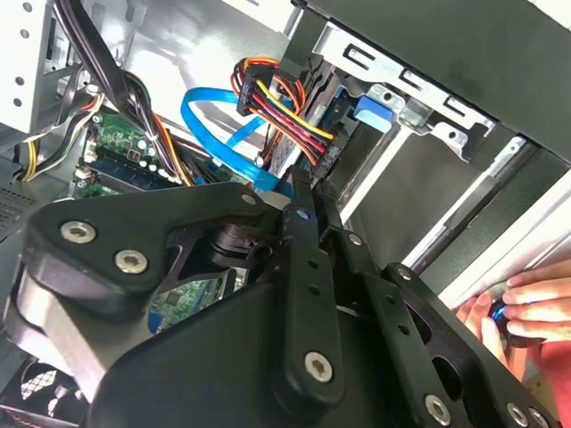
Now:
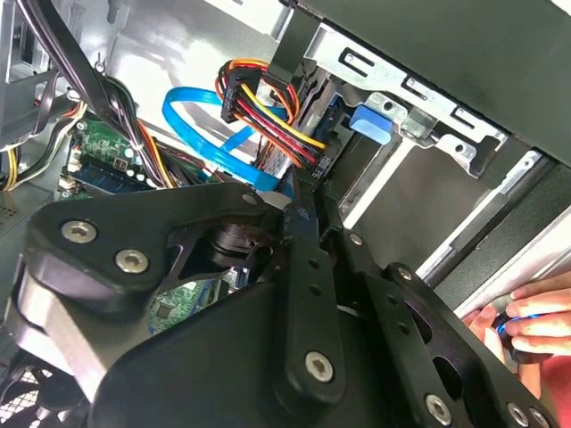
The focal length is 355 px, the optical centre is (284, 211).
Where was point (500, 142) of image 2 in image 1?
[488, 128]
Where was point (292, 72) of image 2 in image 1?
[301, 66]
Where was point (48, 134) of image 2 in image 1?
[65, 126]
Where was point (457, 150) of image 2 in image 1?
[450, 136]
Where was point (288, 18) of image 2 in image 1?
[298, 17]
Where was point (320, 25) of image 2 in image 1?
[327, 23]
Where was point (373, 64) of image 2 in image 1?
[374, 58]
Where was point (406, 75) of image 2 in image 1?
[403, 68]
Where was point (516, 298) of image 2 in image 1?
[512, 285]
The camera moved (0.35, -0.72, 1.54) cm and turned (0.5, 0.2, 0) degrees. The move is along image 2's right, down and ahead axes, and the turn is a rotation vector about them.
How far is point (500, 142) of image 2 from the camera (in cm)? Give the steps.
In image 1: (488, 128)
Lens distortion: small
Without the rotation = (488, 128) rotated by (-0.5, -0.2, 0) degrees = (486, 131)
Parallax in x = 486 - 500 = -14 px
Pixels from centre = 486 - 284 = 202 px
Depth = (focal length * move right - pixels from centre * move ahead) / parallax = (355 * 0.35 - 202 * 1.54) / (-14) = (124.25 - 311.08) / (-14) = -186.83 / (-14) = 13.3 cm
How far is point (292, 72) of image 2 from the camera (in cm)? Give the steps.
In image 1: (301, 66)
Lens distortion: small
Without the rotation = (301, 66) rotated by (-0.5, -0.2, 0) degrees = (300, 70)
Parallax in x = 300 - 292 = 8 px, too small to triangulate
Depth by eye: about 12.1 cm
